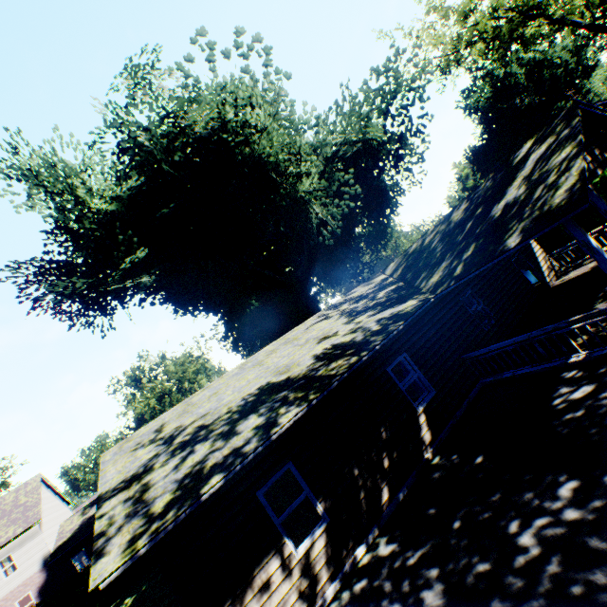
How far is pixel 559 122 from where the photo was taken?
31.1 ft

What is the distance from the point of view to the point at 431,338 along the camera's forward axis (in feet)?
35.0

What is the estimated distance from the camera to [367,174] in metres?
22.1

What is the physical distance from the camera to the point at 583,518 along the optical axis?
461 centimetres

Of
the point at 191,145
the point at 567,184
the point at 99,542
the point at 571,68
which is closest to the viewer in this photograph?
the point at 99,542

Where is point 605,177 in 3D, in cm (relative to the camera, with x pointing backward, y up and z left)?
(-1540, 638, -1533)

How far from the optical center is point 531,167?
30.3ft

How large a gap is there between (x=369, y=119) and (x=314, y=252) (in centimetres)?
911

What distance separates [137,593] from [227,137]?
76.9 ft

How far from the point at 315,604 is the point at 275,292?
72.0ft

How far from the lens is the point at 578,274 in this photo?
547 inches

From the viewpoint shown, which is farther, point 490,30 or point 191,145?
point 490,30

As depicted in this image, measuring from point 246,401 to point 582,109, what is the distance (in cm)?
1386

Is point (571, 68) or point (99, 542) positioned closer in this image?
point (99, 542)

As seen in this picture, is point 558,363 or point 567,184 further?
point 558,363

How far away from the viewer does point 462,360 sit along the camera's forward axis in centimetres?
1073

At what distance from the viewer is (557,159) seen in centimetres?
816

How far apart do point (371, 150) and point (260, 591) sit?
24.1m

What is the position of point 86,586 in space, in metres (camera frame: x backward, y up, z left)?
(-17.05, -15.90, 12.17)

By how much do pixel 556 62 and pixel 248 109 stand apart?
84.1 metres

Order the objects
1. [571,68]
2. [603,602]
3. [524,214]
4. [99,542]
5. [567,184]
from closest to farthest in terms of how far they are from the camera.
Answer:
[603,602] < [99,542] < [567,184] < [524,214] < [571,68]

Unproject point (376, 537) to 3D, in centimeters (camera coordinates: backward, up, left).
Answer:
(-730, -562, -175)

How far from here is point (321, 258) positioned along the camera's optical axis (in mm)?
25969
